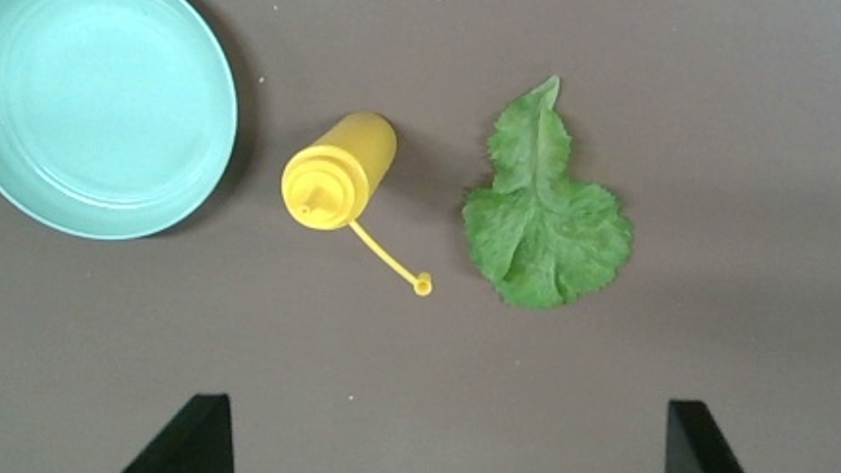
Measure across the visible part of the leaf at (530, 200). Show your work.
Physical span: about 14.3 cm
Opposite edges: (494, 128), (579, 297)
Span in pixels = sqrt((579 - 494)^2 + (297 - 128)^2) = 189 px
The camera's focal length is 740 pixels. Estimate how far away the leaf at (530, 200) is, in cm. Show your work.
Depth = focal length * physical span / span in pixels = 740 * 14.3 / 189 = 56.0 cm
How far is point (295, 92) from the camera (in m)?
0.534
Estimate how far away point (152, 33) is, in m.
0.521
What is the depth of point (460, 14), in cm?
52.2
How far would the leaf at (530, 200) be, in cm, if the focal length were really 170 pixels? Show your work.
Depth = focal length * physical span / span in pixels = 170 * 14.3 / 189 = 12.9 cm
